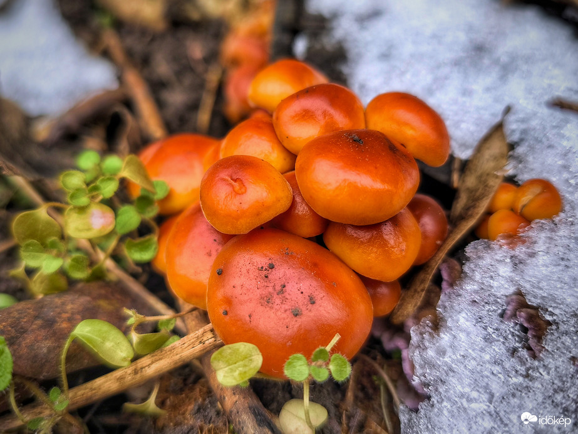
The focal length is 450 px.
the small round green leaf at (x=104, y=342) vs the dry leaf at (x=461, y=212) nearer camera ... the small round green leaf
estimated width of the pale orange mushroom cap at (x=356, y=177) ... 27 millimeters
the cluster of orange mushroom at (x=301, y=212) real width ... 72 millimeters
